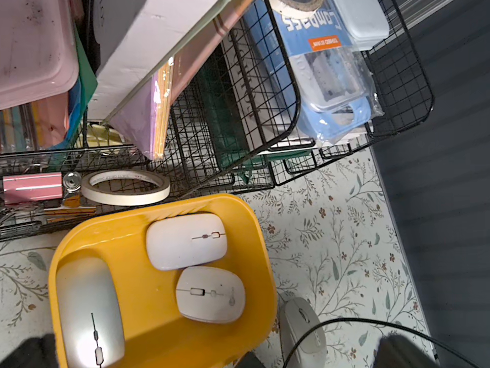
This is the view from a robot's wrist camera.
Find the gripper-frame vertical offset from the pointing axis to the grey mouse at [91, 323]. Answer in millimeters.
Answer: down: 187 mm
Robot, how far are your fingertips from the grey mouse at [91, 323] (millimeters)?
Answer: about 270 mm
